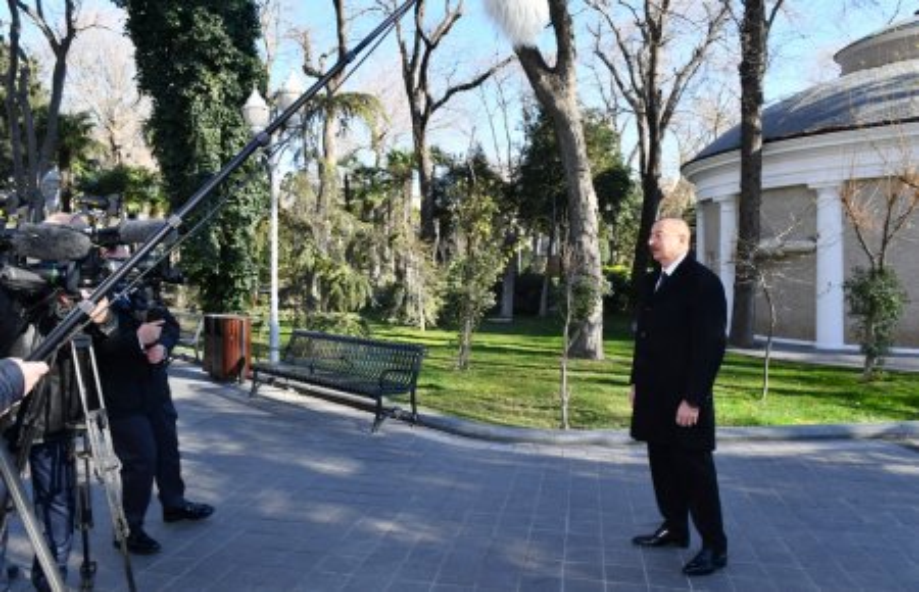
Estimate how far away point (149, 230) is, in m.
3.625
